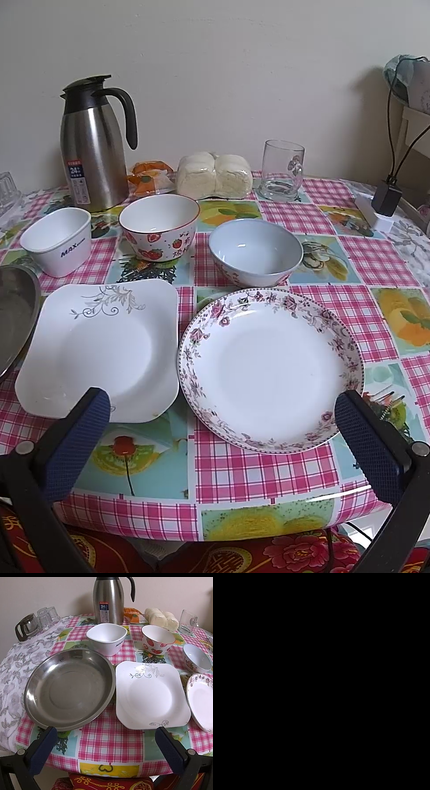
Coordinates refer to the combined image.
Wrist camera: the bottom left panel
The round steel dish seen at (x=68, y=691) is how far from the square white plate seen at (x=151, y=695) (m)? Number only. 0.198
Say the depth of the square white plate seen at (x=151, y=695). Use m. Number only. 0.251
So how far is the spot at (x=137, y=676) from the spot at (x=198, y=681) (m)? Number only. 0.195
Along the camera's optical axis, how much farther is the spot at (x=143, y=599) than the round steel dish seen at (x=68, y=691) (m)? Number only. 0.214
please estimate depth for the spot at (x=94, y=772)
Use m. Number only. 0.168
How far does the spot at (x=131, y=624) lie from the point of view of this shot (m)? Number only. 0.460
